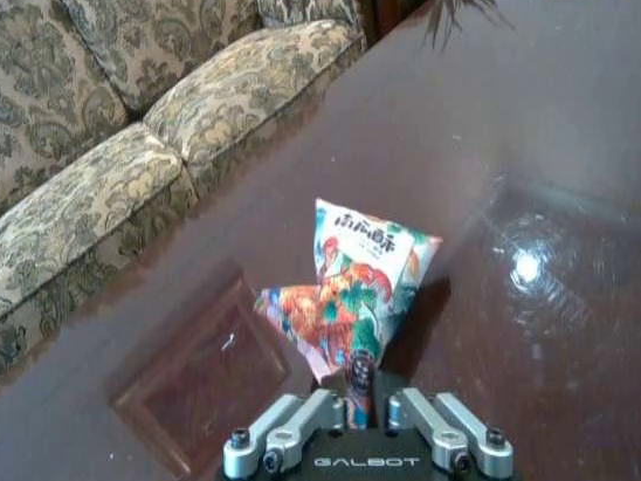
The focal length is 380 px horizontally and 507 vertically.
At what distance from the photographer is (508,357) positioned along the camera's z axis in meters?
0.20

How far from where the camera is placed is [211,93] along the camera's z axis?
1005mm

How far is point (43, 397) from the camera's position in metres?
0.38

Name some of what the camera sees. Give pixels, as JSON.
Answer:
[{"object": "red-white wrapper", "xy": [360, 284]}]

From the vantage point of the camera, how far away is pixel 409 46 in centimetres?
56.9

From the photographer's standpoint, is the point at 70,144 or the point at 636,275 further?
the point at 70,144

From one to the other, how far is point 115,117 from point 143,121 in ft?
0.37

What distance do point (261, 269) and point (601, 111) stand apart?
0.993ft

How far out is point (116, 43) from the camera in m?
1.22

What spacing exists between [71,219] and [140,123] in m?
0.45

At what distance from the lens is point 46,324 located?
0.74 m

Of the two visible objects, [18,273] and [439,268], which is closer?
[439,268]

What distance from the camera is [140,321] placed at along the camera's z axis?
0.39 m

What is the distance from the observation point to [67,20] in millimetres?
1183

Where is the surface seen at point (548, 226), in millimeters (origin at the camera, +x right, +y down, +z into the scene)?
(152, -7, 248)

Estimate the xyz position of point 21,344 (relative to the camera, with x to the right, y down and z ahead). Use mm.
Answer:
(-564, 148, 729)

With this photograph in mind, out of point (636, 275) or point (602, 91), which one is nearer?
point (636, 275)

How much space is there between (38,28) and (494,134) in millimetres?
1328
